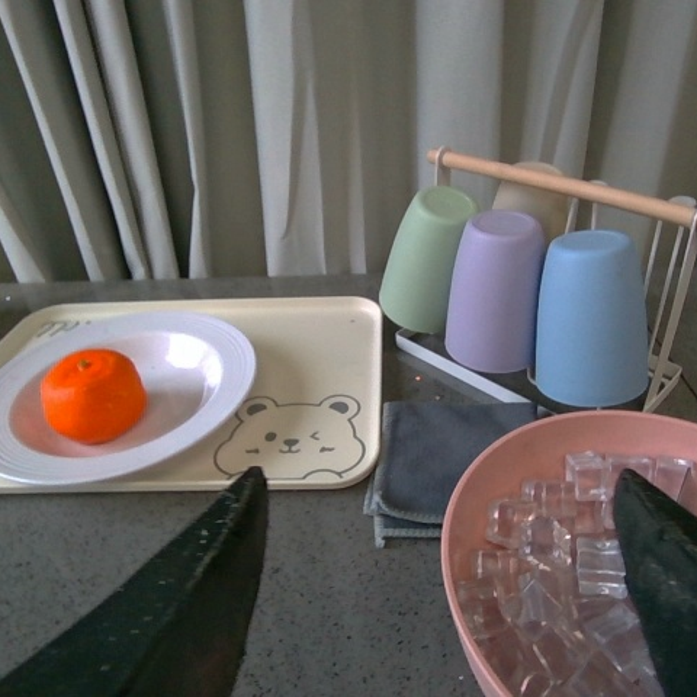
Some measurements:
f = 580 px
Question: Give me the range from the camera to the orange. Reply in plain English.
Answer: The depth is 419 millimetres.

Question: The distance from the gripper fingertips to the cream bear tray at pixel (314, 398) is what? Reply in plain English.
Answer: Around 400 millimetres to the cream bear tray.

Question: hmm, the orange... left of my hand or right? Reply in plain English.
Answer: Looks like left.

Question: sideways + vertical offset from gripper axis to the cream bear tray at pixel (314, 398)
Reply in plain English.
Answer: Go 76 millimetres left and 209 millimetres down.

